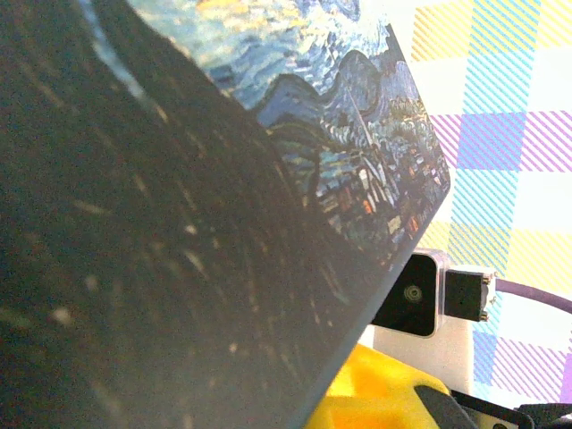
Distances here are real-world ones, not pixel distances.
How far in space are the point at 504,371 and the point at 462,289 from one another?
520 millimetres

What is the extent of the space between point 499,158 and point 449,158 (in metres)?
0.071

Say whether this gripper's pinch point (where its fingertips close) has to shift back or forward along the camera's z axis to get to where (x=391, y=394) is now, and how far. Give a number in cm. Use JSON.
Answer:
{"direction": "back", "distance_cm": 3.1}

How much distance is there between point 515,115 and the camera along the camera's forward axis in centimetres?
52.4

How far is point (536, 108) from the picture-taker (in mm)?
510

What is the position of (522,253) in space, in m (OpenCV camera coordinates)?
(0.371, 0.058, 0.533)

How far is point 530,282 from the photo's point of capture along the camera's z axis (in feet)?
1.742

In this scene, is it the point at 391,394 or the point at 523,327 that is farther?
the point at 523,327

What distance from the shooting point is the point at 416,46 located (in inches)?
23.04

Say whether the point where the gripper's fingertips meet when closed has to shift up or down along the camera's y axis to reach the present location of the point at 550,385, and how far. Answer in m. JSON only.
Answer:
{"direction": "down", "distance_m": 0.224}

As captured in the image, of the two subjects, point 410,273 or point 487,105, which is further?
point 487,105

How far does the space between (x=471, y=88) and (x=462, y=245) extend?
251 millimetres

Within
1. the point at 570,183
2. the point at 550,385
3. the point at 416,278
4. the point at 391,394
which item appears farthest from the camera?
the point at 550,385

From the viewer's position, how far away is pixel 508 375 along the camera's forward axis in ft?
1.829

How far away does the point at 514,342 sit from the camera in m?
0.549

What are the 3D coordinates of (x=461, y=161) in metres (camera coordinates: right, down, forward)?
(0.293, -0.088, 0.565)

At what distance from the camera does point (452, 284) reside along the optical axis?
0.569ft

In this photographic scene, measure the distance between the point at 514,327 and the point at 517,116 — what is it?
32.7cm

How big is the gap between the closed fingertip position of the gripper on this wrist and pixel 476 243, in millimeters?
568

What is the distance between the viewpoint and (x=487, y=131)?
1.784ft

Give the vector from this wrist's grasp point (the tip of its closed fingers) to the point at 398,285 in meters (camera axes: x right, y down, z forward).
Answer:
(0.061, 0.001, 0.091)

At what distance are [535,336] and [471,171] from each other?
10.73 inches

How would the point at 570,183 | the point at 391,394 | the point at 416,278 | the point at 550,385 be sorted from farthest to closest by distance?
the point at 550,385 > the point at 570,183 > the point at 416,278 > the point at 391,394

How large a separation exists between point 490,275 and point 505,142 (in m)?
0.452

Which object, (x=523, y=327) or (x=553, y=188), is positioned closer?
(x=553, y=188)

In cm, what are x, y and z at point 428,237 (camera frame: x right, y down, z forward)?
(25.4, 3.7, 60.1)

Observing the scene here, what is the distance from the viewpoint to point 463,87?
21.86 inches
